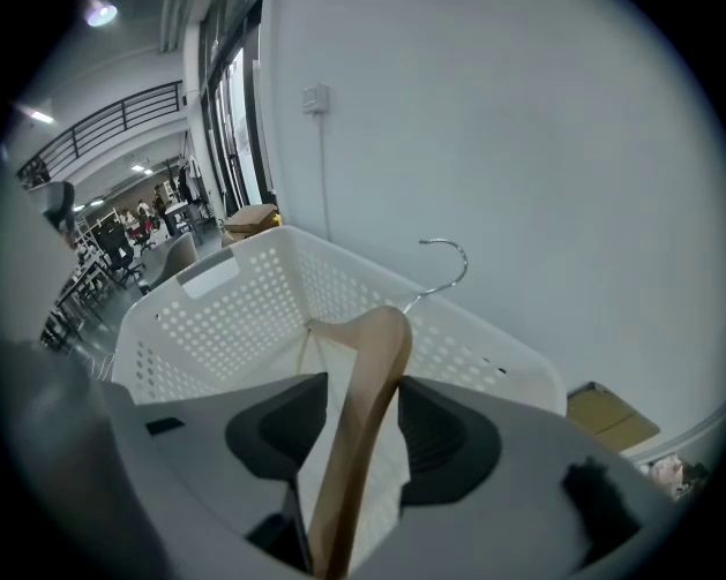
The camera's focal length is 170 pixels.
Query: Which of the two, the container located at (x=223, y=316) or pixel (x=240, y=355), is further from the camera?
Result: That's pixel (x=240, y=355).
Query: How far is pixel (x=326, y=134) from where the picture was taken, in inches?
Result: 17.4 inches or so.
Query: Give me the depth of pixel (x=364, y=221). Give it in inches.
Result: It's roughly 21.6 inches from the lens.
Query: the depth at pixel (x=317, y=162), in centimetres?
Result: That's 52.8 centimetres.
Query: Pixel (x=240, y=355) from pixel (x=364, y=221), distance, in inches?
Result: Close to 19.5 inches.
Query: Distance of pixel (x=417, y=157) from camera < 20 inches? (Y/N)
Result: Y.
